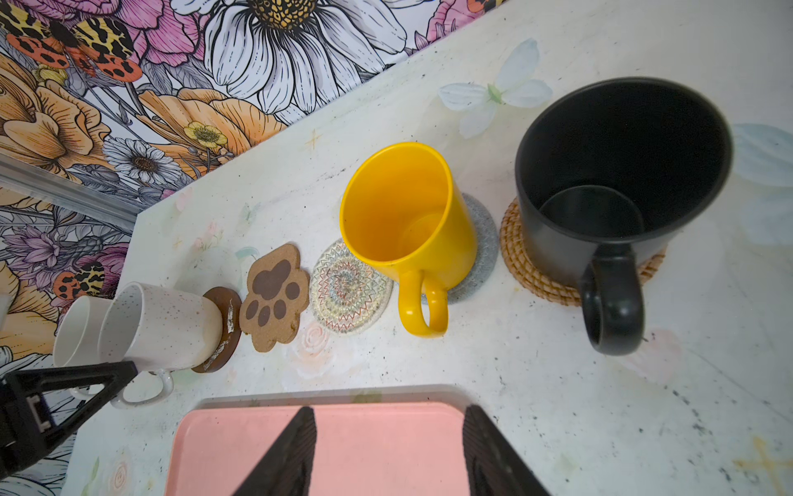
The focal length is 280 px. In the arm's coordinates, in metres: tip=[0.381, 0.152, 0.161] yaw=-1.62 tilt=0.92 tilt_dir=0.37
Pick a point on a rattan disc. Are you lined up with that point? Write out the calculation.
Rattan disc: pixel (533, 280)
Going straight down, the gripper lands at: (475, 390)
Offset right in the image ≈ 0.054 m
Offset up in the image ≈ 0.077 m
Image right, in the arm's axes = (cos(yaw), sin(yaw)) = (cos(-1.62), sin(-1.62)) = (-0.049, -0.999)
Image up, in the arm's axes = (-sin(yaw), cos(yaw)) = (0.999, -0.049)
Move = offset right · image right + offset up · image up = 0.054 · (-0.049, -0.999) + 0.077 · (0.999, -0.049) = (0.074, -0.058) m
Target = tip + move = (0.381, 0.152) + (0.074, -0.058) = (0.455, 0.094) m
Distance to move = √(0.074² + (-0.058)²) = 0.094 m
Lined up (within 0.02 m)? 0.094 ≥ 0.02, so no
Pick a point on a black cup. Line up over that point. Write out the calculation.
Black cup: pixel (623, 160)
Going straight down, the gripper lands at: (475, 390)
Offset right in the image ≈ 0.115 m
Offset up in the image ≈ 0.129 m
Image right, in the arm's axes = (cos(yaw), sin(yaw)) = (cos(-1.62), sin(-1.62)) = (-0.049, -0.999)
Image up, in the arm's axes = (-sin(yaw), cos(yaw)) = (0.999, -0.049)
Move = offset right · image right + offset up · image up = 0.115 · (-0.049, -0.999) + 0.129 · (0.999, -0.049) = (0.123, -0.121) m
Target = tip + move = (0.381, 0.152) + (0.123, -0.121) = (0.504, 0.031) m
Distance to move = √(0.123² + (-0.121)²) = 0.173 m
Already lined up (within 0.02 m)? 0.173 ≥ 0.02, so no
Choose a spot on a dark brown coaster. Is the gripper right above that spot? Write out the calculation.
Dark brown coaster: pixel (221, 295)
Going straight down, the gripper lands at: (475, 390)
Offset right in the image ≈ -0.334 m
Offset up in the image ≈ 0.110 m
Image right, in the arm's axes = (cos(yaw), sin(yaw)) = (cos(-1.62), sin(-1.62)) = (-0.049, -0.999)
Image up, in the arm's axes = (-sin(yaw), cos(yaw)) = (0.999, -0.049)
Move = offset right · image right + offset up · image up = -0.334 · (-0.049, -0.999) + 0.110 · (0.999, -0.049) = (0.126, 0.328) m
Target = tip + move = (0.381, 0.152) + (0.126, 0.328) = (0.507, 0.480) m
Distance to move = √(0.126² + 0.328²) = 0.351 m
Lined up (within 0.02 m)? 0.351 ≥ 0.02, so no
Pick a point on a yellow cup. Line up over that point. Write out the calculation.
Yellow cup: pixel (392, 190)
Going straight down, the gripper lands at: (475, 390)
Offset right in the image ≈ -0.035 m
Offset up in the image ≈ 0.141 m
Image right, in the arm's axes = (cos(yaw), sin(yaw)) = (cos(-1.62), sin(-1.62)) = (-0.049, -0.999)
Image up, in the arm's axes = (-sin(yaw), cos(yaw)) = (0.999, -0.049)
Move = offset right · image right + offset up · image up = -0.035 · (-0.049, -0.999) + 0.141 · (0.999, -0.049) = (0.143, 0.028) m
Target = tip + move = (0.381, 0.152) + (0.143, 0.028) = (0.524, 0.180) m
Distance to move = √(0.143² + 0.028²) = 0.146 m
Already lined up (within 0.02 m)? 0.146 ≥ 0.02, so no
